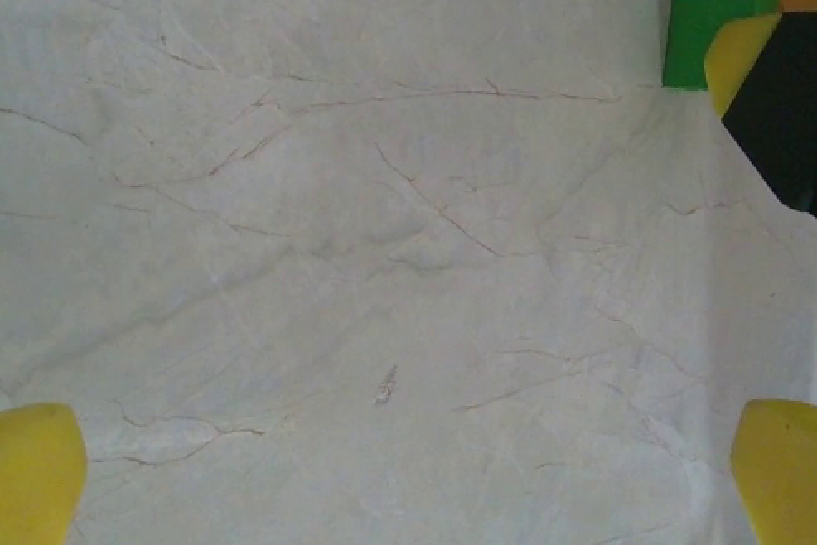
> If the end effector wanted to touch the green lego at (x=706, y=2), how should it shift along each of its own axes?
Right by 0.109 metres; up by 0.032 metres; forward by 0.169 metres.
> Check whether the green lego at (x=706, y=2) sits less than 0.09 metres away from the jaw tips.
No.
